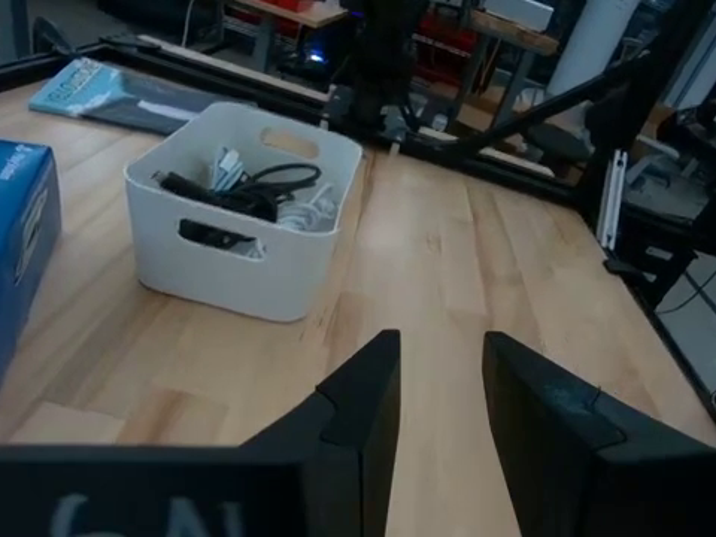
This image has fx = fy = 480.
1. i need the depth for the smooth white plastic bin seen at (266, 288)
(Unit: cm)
About 31.5 cm
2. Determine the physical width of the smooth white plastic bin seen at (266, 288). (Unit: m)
About 0.135 m
